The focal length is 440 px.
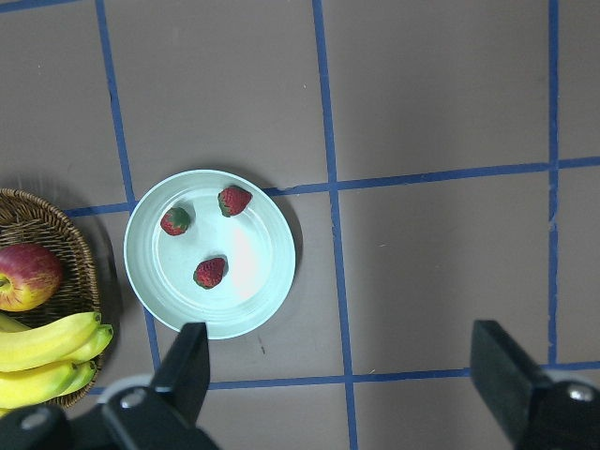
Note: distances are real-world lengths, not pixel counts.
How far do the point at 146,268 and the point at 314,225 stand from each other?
202mm

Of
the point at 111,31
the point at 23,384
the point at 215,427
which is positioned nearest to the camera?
the point at 23,384

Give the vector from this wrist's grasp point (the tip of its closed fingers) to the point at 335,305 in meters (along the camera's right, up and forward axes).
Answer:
(0.021, -0.058, 0.358)

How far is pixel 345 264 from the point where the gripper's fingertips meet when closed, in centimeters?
35.1

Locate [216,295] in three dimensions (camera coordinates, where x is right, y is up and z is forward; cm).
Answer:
(-10.8, -8.6, 52.0)

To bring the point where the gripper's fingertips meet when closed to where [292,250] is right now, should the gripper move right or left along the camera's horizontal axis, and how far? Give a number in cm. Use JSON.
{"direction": "left", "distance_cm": 2.9}

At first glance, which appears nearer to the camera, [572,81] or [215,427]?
[572,81]

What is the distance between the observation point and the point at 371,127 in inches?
18.89

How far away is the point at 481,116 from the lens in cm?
46.8

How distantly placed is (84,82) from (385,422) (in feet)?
1.757

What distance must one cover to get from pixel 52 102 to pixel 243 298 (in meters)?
0.316

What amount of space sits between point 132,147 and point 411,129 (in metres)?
0.315

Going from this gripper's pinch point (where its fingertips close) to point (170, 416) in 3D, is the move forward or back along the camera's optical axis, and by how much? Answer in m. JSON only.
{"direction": "back", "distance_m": 0.066}

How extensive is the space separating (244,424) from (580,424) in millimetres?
531

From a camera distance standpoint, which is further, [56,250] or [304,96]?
[56,250]

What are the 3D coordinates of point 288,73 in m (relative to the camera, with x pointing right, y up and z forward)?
(-0.021, 0.163, 0.477)

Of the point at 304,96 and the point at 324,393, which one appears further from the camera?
the point at 324,393

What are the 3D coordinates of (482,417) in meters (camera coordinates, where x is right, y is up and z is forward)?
(0.211, -0.234, 0.528)

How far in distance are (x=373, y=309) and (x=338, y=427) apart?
6.27 inches

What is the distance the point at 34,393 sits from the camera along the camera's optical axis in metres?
0.450

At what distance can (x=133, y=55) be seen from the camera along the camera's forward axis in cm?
48.7

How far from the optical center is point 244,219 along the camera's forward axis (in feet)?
1.649

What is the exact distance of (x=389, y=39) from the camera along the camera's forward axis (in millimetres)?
463

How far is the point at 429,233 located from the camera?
1.622 feet

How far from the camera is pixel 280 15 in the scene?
18.40 inches

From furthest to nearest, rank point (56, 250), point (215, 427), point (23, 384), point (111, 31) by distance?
1. point (215, 427)
2. point (56, 250)
3. point (111, 31)
4. point (23, 384)

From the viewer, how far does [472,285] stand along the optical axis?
501 mm
